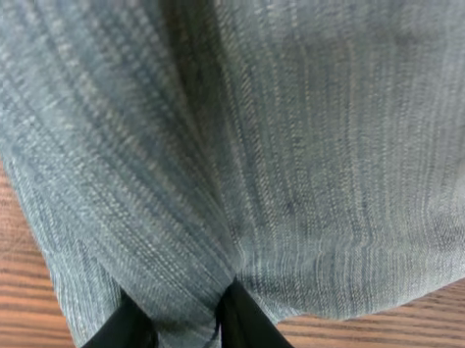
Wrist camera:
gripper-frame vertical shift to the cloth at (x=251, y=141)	up 40 mm
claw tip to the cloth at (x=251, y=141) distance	48 mm
